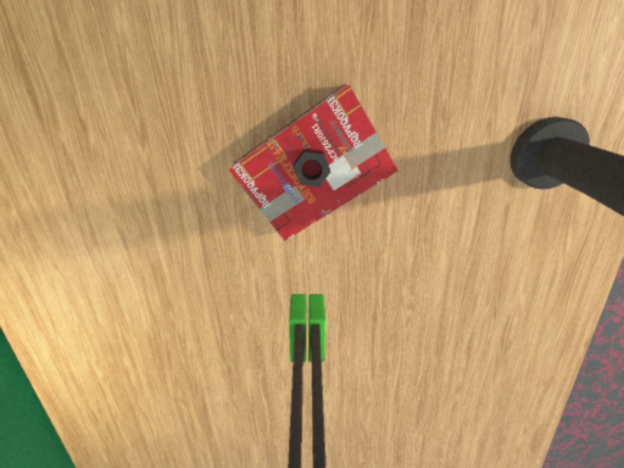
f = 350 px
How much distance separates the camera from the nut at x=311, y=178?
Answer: 415 mm.
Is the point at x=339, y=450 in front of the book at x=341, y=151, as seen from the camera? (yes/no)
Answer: No.
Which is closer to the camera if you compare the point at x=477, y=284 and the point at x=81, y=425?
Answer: The point at x=477, y=284.
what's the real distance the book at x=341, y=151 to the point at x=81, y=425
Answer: 698 mm.
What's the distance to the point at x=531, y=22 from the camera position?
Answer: 395 mm.
